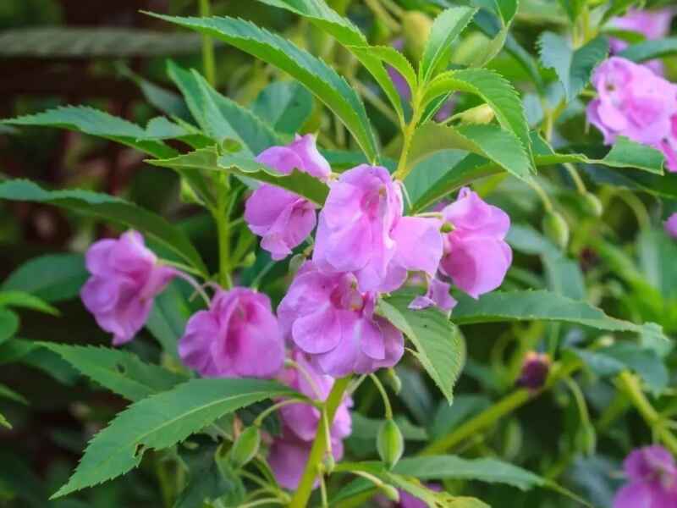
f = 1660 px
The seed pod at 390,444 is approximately 9 mm in width.
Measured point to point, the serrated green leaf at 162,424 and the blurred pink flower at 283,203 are 76 mm apart.
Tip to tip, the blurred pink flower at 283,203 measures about 38 mm.
